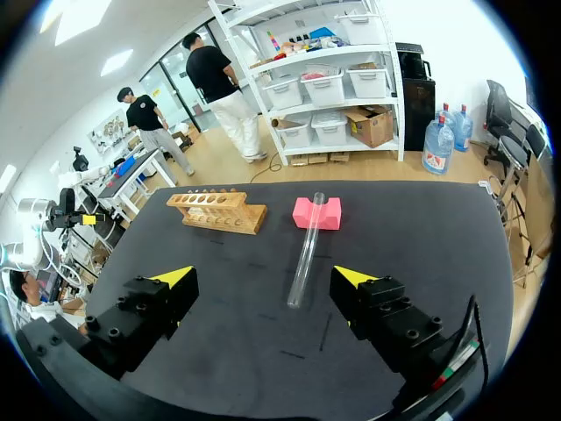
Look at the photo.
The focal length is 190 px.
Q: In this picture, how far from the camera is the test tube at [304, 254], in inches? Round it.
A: 11 inches.
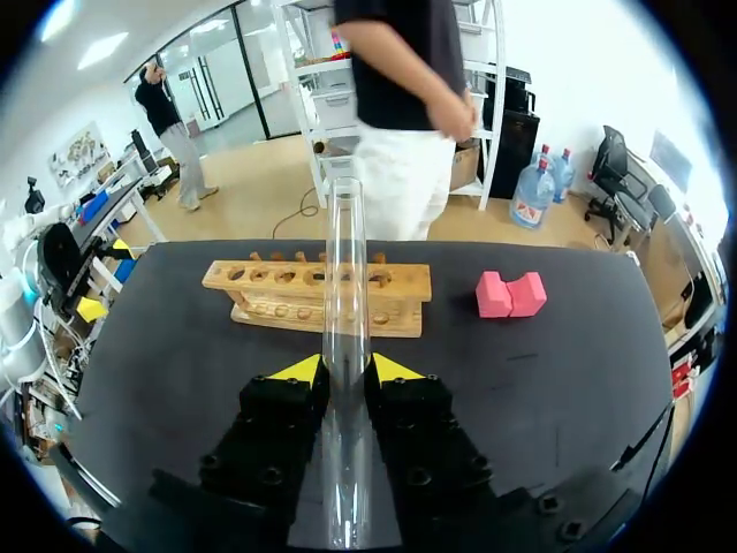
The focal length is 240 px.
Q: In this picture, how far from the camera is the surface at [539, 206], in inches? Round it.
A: 47 inches.
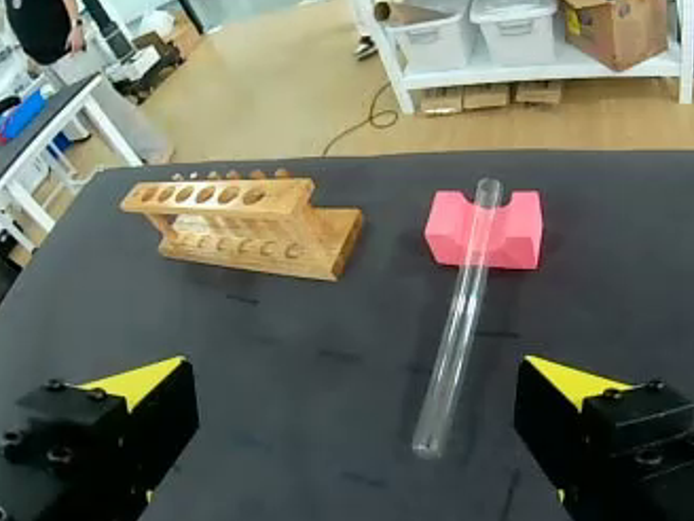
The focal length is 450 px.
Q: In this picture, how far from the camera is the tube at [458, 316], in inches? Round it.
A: 11 inches.
